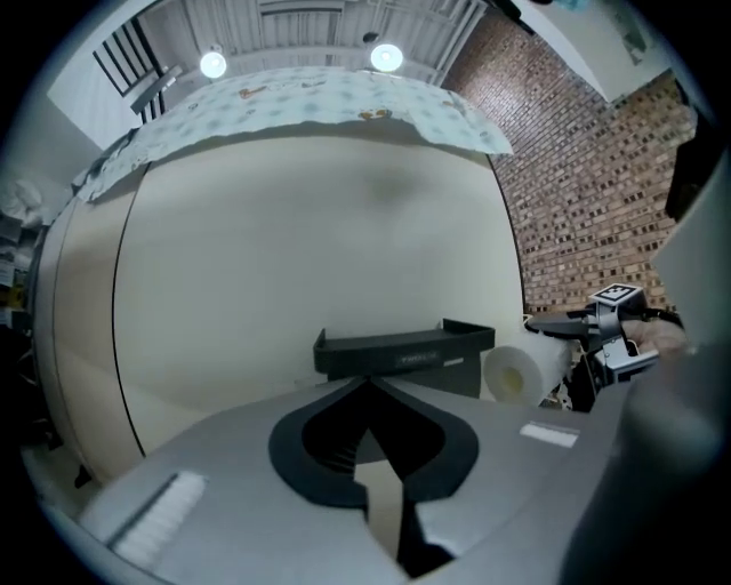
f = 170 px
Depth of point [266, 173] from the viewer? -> 9.3 inches
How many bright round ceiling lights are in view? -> There are two bright round ceiling lights.
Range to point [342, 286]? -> 9.2 inches
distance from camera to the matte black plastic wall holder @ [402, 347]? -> 5.2 inches
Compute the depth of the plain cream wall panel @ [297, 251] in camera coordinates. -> 9.0 inches
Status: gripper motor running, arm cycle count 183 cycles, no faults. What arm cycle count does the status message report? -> The arm cycle count is 183 cycles.
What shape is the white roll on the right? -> The white roll is a cylinder.
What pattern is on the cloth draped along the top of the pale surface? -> Pale blue and white checks
